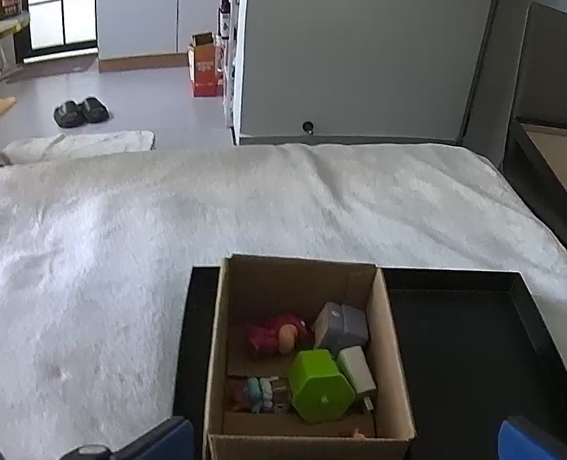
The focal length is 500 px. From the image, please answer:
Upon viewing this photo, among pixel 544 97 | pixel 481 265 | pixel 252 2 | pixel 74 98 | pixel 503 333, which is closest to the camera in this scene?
pixel 503 333

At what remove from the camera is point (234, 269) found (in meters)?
0.468

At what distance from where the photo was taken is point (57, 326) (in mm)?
512

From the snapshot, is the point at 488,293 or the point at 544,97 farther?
the point at 544,97

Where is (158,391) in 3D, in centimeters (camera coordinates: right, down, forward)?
(-12.2, 15.0, 44.5)

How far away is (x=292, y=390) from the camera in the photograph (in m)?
0.417

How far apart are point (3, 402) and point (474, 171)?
2.667 ft

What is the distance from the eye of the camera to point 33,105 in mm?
2349

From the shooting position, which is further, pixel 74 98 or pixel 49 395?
pixel 74 98

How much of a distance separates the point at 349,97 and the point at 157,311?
57.51 inches

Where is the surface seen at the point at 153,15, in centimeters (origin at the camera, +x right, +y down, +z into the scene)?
(-76.1, -123.9, 258.7)

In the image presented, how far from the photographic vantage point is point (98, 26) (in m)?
2.577

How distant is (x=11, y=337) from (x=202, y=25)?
2536 millimetres

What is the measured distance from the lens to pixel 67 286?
574mm

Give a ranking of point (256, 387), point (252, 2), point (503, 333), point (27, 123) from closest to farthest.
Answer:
point (256, 387), point (503, 333), point (252, 2), point (27, 123)

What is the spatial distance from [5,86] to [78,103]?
78.1cm

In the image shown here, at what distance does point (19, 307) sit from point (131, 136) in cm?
149.8

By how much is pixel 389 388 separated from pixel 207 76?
213.6 centimetres

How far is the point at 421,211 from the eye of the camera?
74.7 centimetres

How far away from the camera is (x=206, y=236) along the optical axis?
681 mm

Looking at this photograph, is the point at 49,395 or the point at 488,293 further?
the point at 488,293

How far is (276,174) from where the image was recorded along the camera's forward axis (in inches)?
32.50

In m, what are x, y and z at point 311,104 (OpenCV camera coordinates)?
(0.096, -0.471, 1.814)
